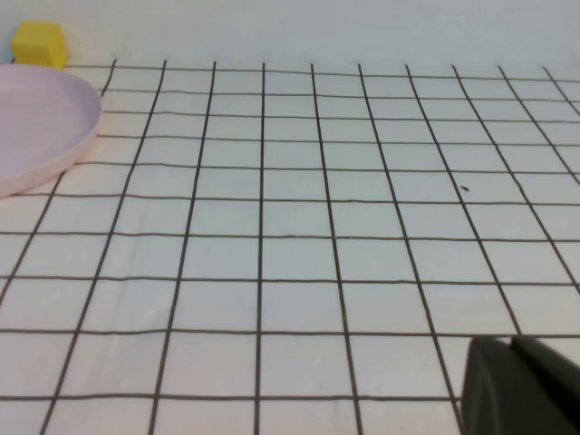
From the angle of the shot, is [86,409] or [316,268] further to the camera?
[316,268]

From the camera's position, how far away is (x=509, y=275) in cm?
38.6

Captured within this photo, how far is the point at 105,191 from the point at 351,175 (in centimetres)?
19.8

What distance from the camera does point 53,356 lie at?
319 mm

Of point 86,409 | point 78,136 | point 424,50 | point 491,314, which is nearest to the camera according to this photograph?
point 86,409

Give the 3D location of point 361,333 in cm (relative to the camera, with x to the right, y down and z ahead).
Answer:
(4.9, 6.9, 34.2)

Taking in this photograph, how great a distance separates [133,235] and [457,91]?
14.79 inches

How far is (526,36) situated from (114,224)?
0.486m

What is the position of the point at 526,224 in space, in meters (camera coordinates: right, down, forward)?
(0.188, 0.000, 0.428)

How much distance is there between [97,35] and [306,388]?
433 millimetres

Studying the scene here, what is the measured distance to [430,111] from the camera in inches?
21.51

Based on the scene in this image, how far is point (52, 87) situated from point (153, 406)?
343mm

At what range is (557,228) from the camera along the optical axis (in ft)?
1.399

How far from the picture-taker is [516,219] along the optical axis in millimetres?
430

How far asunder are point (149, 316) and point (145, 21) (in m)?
0.347

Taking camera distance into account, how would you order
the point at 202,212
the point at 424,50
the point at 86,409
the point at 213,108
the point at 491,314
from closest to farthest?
1. the point at 86,409
2. the point at 491,314
3. the point at 202,212
4. the point at 213,108
5. the point at 424,50

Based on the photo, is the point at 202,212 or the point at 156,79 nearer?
the point at 202,212

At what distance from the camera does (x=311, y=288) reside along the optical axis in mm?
366

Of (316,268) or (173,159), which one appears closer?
(316,268)

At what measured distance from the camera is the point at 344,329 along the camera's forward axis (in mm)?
344

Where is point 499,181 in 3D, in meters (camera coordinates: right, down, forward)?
(0.183, -0.036, 0.466)

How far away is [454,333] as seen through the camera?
34.8 cm

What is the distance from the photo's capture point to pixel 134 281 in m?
0.362
